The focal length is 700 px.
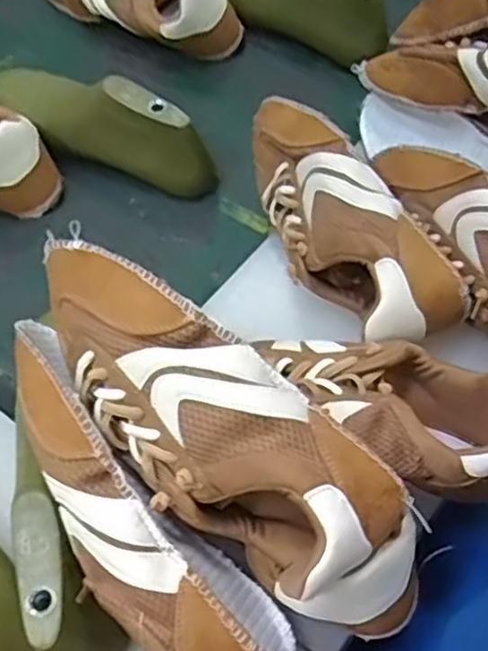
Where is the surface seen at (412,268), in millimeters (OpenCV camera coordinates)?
(117, -38, 475)

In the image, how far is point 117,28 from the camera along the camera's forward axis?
0.825 m

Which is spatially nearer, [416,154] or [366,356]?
[366,356]

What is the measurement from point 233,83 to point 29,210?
0.898ft

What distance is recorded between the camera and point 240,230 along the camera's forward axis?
0.672 m

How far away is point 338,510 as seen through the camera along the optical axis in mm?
337

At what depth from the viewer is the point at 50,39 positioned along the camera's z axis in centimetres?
87.7

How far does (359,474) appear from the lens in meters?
0.352

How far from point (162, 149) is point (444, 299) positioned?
31.8 cm

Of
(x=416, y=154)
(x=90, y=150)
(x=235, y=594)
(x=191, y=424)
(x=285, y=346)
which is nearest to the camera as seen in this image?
(x=191, y=424)

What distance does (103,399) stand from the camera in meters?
0.381

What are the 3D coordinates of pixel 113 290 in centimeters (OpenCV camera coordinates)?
(-6.6, -1.6, 37.6)

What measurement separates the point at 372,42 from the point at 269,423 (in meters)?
0.533

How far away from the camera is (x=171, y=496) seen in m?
0.367

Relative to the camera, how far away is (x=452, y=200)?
48.5cm

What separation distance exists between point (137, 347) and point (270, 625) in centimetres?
18.4

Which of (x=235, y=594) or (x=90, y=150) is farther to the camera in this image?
(x=90, y=150)

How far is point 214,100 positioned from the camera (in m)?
0.828

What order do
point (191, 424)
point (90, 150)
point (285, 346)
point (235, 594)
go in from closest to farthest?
point (191, 424) < point (235, 594) < point (285, 346) < point (90, 150)

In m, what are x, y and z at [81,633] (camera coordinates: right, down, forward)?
(-0.092, 0.176, 0.390)

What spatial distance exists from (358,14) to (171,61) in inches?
8.51

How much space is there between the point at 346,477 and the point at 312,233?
0.224m

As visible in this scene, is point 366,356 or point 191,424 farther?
point 366,356
